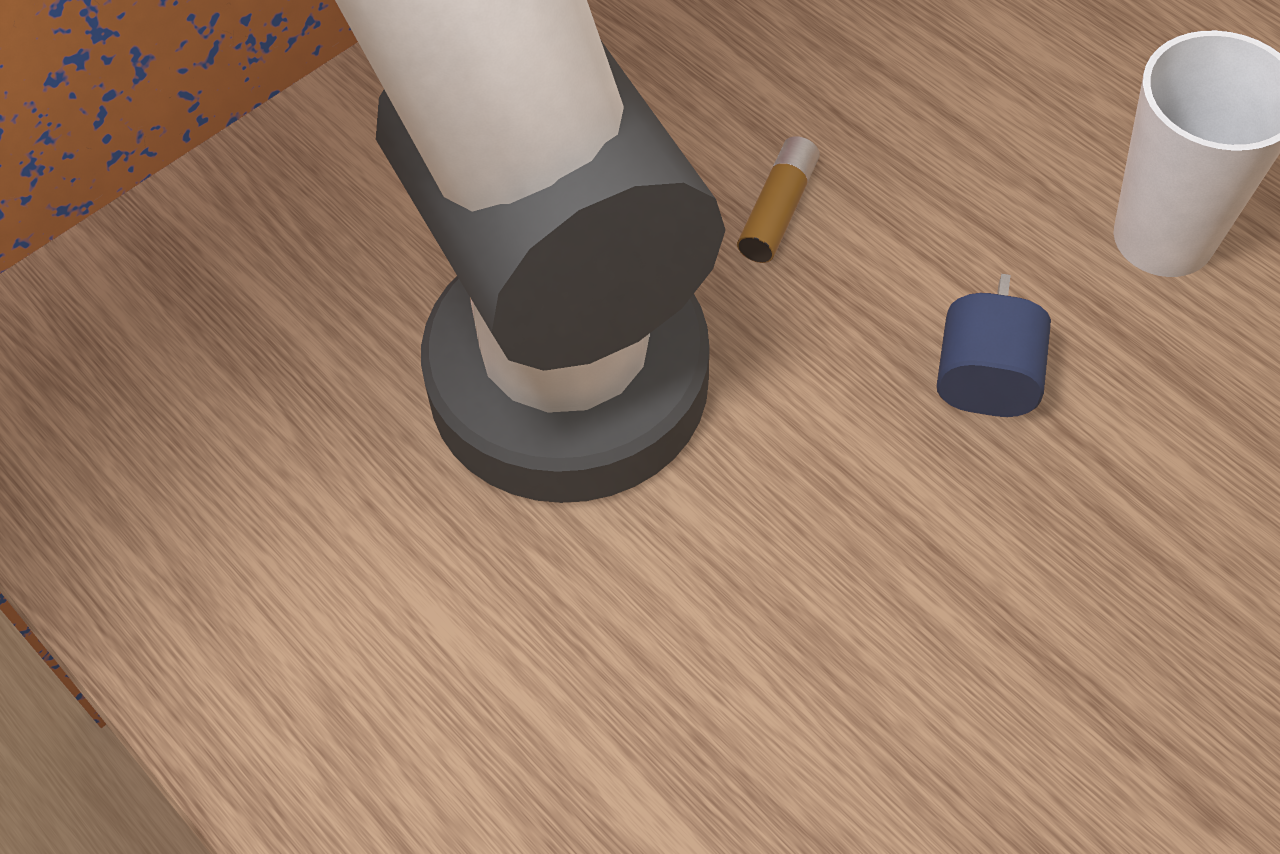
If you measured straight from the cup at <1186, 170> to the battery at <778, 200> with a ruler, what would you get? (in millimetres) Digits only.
181
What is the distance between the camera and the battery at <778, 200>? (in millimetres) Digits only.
761
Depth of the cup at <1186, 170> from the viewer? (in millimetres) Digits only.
685
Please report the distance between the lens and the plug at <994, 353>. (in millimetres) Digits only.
689
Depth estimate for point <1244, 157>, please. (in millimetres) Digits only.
670
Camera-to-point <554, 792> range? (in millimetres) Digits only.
636
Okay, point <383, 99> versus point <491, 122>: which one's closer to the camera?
point <491, 122>
